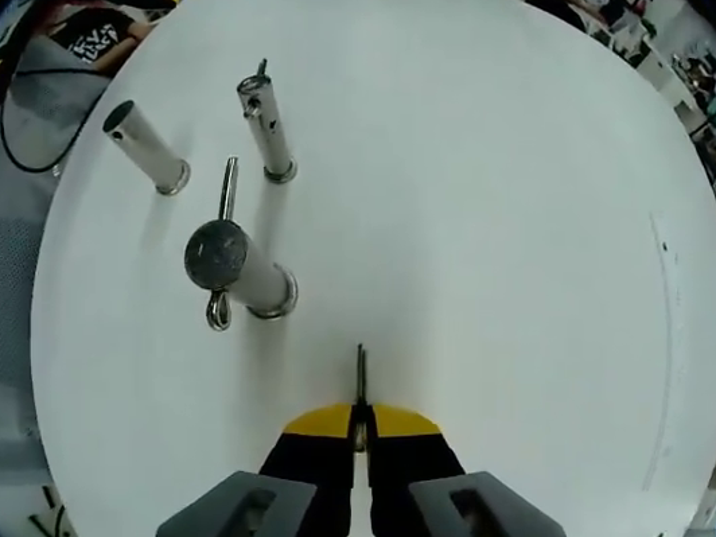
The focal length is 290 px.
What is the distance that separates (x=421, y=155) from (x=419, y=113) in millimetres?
37

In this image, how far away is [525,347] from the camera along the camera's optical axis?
0.133m

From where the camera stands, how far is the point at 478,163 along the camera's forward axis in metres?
0.159

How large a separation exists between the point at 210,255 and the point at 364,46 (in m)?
0.222

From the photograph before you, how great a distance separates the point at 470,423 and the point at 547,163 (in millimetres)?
181

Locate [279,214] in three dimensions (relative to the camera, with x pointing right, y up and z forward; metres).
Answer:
(-0.041, 0.028, 0.143)

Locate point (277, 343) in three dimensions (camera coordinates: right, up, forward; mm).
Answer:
(-38, -35, 127)

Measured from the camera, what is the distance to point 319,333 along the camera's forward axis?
13.0 cm

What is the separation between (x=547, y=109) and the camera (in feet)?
0.600

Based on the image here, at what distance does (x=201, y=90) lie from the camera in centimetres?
16.7

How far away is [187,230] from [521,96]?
27.3 centimetres

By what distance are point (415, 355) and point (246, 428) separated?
9.1 cm

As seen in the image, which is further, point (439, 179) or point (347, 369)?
point (439, 179)

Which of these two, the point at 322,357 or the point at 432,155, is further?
the point at 432,155

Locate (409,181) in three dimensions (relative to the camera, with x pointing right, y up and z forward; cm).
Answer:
(2.9, 4.9, 15.2)

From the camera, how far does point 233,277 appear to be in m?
0.068

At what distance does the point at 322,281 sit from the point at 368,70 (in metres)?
0.162

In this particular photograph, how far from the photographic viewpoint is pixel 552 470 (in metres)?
0.114

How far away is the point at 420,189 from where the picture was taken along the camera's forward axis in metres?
0.151

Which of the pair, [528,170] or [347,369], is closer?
[347,369]

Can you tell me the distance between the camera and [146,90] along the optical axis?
17.0 centimetres
